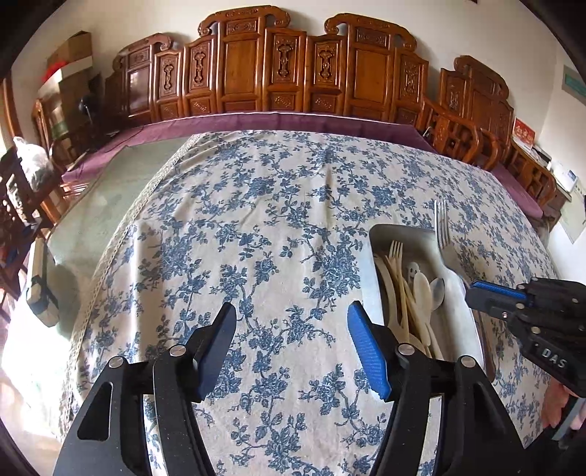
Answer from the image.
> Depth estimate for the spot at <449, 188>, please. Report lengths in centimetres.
roughly 44.6 cm
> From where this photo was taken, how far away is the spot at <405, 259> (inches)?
roughly 11.6 in
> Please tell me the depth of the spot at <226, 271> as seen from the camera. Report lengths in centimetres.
roughly 28.0 cm
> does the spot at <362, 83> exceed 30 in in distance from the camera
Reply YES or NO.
YES
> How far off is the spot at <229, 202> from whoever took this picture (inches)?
roughly 14.4 in
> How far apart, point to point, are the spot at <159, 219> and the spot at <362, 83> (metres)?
roughly 1.190 m
